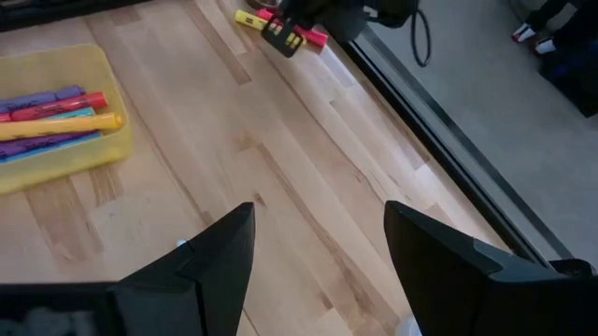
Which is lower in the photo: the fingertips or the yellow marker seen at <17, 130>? The fingertips are lower in the photo.
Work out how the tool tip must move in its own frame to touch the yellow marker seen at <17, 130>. It's 0.312 m to the left, 0.022 m down and 0.219 m forward in the gripper's frame.
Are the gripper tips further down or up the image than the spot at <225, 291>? In the image, the gripper tips appear further up.
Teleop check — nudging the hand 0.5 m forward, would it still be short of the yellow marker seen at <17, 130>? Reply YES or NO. NO
